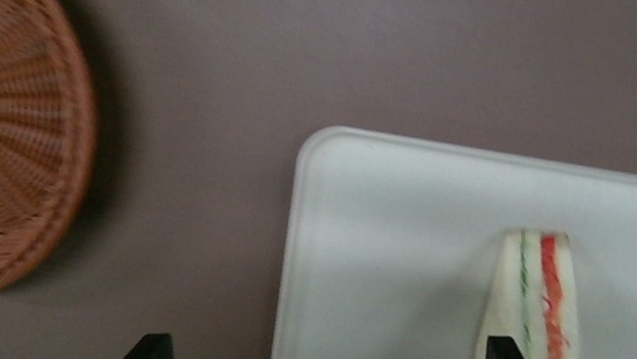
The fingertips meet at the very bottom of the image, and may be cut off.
is the sandwich left of the jaws
Answer: no
How far forward along the approach axis does the sandwich sit relative to the gripper's fingertips (metres)?
Answer: ~0.223 m
